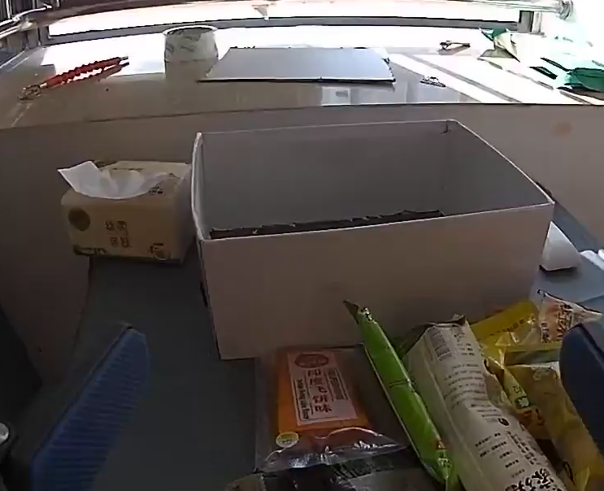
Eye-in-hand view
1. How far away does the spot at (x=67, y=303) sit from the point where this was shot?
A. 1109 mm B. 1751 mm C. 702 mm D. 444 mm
C. 702 mm
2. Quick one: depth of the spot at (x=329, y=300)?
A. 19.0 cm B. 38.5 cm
B. 38.5 cm
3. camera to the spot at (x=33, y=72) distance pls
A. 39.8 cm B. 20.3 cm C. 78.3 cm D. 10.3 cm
C. 78.3 cm
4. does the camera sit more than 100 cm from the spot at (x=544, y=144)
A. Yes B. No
B. No
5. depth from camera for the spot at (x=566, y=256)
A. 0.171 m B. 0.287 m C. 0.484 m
C. 0.484 m
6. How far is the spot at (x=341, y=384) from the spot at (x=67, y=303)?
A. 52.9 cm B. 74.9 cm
A. 52.9 cm
